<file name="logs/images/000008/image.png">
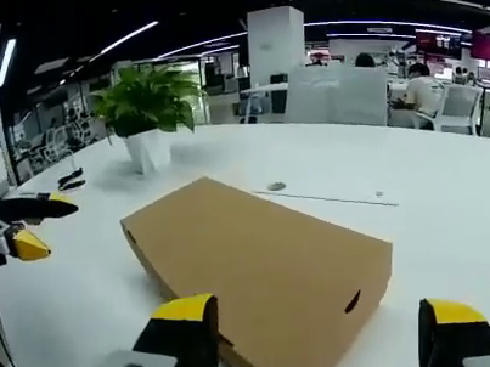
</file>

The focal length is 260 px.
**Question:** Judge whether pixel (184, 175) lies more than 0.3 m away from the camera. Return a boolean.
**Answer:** True

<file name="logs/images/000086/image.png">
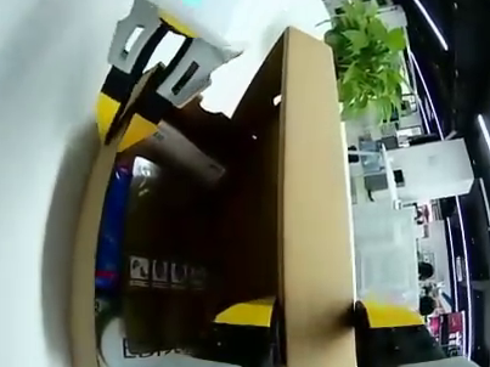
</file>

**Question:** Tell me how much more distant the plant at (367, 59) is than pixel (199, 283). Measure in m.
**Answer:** Roughly 0.284 m

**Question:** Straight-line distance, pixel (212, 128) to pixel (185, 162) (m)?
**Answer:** Roughly 0.050 m

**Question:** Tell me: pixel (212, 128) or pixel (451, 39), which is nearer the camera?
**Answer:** Pixel (212, 128)

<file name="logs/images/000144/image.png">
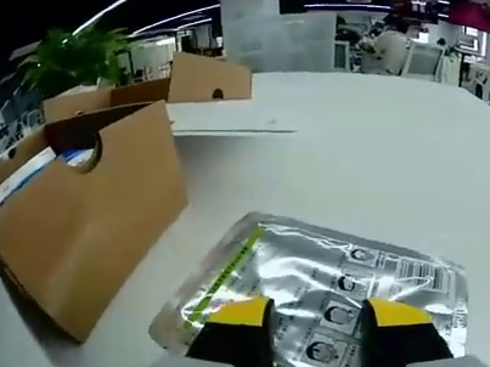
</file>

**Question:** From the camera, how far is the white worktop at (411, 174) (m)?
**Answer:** Roughly 0.210 m

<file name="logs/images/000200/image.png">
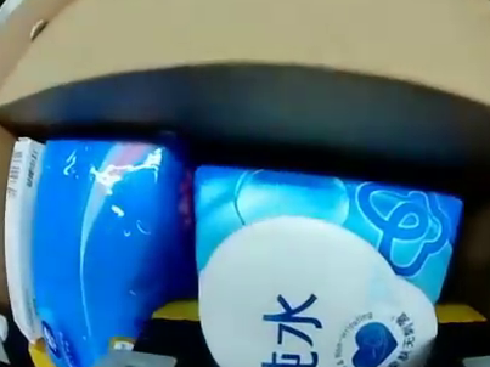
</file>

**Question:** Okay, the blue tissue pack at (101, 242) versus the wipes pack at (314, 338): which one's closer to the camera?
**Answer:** The wipes pack

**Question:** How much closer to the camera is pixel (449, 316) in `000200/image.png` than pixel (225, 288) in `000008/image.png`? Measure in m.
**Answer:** 0.126 m

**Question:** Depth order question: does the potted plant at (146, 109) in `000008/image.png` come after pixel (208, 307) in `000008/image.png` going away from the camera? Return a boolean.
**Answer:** True

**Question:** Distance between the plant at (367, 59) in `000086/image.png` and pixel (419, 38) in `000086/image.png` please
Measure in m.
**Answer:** Roughly 5.868 m

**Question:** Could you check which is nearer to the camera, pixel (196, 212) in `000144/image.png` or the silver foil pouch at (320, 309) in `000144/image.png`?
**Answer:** The silver foil pouch at (320, 309) in `000144/image.png`

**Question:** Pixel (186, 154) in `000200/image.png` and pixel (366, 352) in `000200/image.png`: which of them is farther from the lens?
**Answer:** Pixel (186, 154) in `000200/image.png`

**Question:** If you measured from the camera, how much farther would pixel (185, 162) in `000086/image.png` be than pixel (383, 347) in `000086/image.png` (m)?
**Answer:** Roughly 0.210 m

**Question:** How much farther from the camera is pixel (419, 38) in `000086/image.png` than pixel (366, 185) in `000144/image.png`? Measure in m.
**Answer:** 3.919 m

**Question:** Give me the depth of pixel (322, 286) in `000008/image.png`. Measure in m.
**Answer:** Roughly 0.168 m

